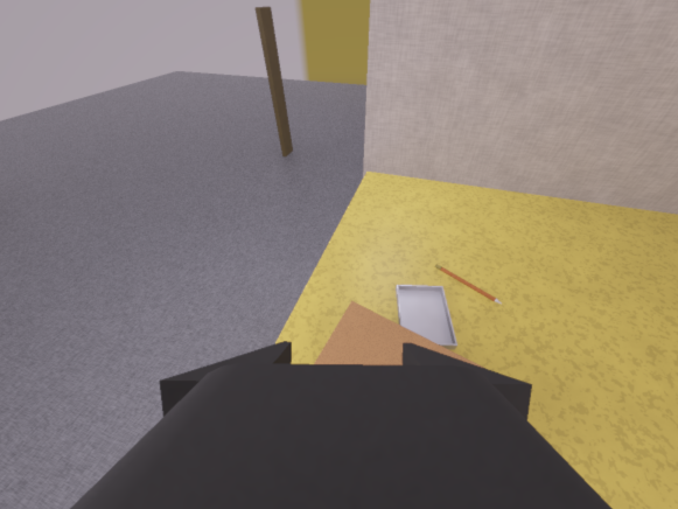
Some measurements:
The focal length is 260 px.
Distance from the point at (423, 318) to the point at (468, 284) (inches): 4 in
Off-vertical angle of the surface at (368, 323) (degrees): 71°
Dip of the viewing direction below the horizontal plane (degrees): 43°
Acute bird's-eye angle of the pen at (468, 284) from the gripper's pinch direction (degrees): 44°
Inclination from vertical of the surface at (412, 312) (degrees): 90°
